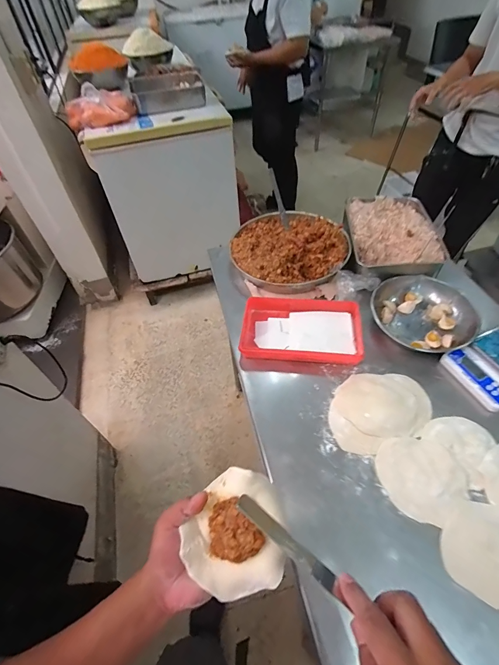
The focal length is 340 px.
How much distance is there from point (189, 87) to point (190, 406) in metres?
1.60

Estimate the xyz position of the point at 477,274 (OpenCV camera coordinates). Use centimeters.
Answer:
(144.9, -36.6, 214.3)

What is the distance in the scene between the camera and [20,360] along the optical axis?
0.96 metres

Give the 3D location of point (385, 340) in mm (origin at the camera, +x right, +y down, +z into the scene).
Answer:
(345, 21, 852)

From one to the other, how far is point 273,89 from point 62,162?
1.32 metres

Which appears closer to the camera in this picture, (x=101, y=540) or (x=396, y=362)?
(x=396, y=362)

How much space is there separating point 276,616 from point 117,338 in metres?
1.59

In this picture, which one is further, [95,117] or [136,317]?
[136,317]

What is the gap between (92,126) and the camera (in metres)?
1.48

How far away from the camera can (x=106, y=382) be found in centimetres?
187.2

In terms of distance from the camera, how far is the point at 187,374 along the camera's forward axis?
188.3 centimetres

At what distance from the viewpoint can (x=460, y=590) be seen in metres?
0.53

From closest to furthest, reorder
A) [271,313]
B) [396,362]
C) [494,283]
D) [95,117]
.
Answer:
[396,362]
[271,313]
[95,117]
[494,283]

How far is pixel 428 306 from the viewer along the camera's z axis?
89.6 centimetres

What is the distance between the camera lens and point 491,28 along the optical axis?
1.22m

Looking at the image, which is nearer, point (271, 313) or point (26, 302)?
point (271, 313)

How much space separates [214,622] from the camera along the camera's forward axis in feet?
3.82

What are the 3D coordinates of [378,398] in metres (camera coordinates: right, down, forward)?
(0.269, 0.137, 0.700)

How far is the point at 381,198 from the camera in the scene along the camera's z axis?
1.11 meters

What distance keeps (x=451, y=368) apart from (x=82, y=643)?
31.35 inches

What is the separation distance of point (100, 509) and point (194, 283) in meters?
1.37

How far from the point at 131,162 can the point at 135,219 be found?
31.4 cm

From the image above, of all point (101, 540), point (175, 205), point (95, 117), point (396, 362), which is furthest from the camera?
point (175, 205)
